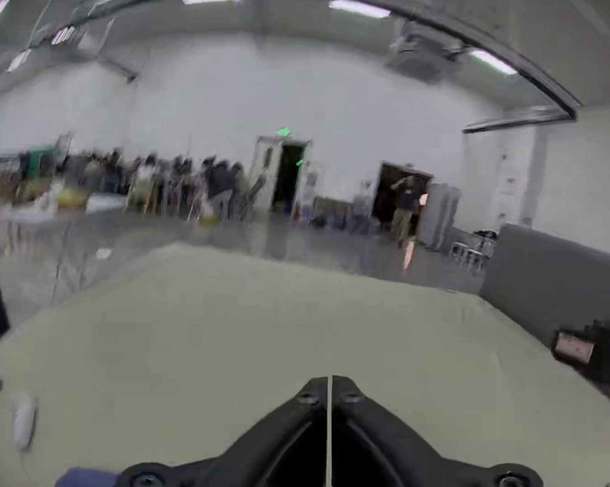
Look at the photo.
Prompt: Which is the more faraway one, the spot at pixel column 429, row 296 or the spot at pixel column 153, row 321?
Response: spot at pixel column 429, row 296

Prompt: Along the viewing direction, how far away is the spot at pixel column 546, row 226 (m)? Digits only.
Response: 5.20

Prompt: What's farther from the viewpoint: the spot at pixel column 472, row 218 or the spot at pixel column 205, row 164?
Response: spot at pixel column 472, row 218

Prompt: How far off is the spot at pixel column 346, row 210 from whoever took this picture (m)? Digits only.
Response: 6.63

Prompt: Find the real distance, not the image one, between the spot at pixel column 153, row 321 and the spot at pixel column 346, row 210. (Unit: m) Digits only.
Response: 6.24

